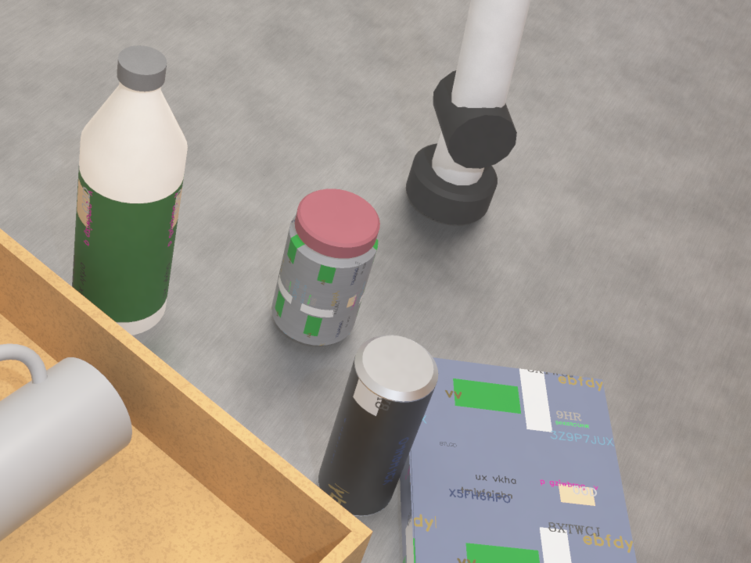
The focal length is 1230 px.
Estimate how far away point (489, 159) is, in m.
1.015
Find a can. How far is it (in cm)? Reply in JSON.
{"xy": [377, 422], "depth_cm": 75.7}
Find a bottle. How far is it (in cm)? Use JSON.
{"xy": [130, 195], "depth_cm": 79.9}
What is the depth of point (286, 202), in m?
1.035
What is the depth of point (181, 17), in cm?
118.6
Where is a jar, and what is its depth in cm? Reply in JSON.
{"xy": [325, 267], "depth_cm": 86.5}
